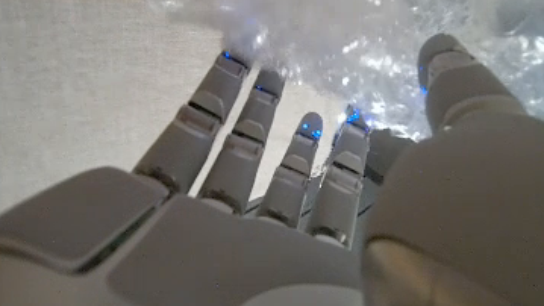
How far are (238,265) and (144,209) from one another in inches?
0.92

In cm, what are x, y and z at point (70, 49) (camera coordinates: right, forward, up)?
(-27.9, 49.2, 13.6)

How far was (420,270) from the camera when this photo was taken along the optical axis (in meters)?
0.046

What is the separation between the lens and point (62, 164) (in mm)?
577

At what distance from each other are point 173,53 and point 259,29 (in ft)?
1.611

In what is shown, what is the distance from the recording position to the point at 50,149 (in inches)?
21.75

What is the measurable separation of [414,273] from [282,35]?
109 mm

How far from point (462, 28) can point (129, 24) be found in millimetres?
502

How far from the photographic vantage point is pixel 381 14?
130mm

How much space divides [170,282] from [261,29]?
103 millimetres

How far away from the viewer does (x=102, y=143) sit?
1.965ft

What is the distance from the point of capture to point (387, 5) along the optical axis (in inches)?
5.10

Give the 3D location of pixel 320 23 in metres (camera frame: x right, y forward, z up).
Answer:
(0.020, 0.132, 0.048)

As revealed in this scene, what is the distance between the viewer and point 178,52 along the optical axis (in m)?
0.589

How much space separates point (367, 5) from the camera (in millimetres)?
129

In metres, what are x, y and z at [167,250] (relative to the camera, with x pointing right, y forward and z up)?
(-0.018, 0.063, -0.016)

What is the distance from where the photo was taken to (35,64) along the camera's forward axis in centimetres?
47.8
